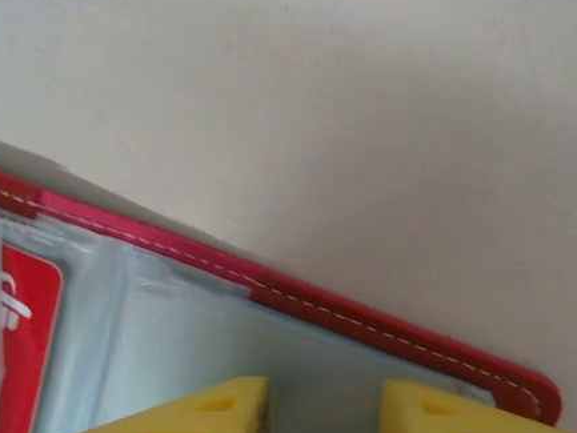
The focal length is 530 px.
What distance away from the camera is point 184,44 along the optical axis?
94mm

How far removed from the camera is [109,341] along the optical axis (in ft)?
0.333

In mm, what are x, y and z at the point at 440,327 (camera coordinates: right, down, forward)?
(27, 20, 92)

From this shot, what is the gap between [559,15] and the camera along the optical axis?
3.14 inches

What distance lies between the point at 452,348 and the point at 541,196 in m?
0.030

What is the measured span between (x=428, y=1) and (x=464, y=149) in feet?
0.081

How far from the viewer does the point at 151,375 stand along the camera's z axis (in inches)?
3.97

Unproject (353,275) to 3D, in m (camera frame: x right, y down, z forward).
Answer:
(0.012, 0.011, 0.094)

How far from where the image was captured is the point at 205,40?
3.65 inches

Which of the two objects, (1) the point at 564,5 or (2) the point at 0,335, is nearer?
(1) the point at 564,5

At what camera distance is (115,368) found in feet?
0.332

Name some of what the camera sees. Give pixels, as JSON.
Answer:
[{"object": "clear sleeve", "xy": [296, 363]}]

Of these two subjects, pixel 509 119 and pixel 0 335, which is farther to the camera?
pixel 0 335

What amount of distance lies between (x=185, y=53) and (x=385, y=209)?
0.147 ft

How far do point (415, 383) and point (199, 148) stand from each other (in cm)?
5.6

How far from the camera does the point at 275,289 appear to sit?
3.78 inches

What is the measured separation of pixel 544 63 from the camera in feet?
0.267
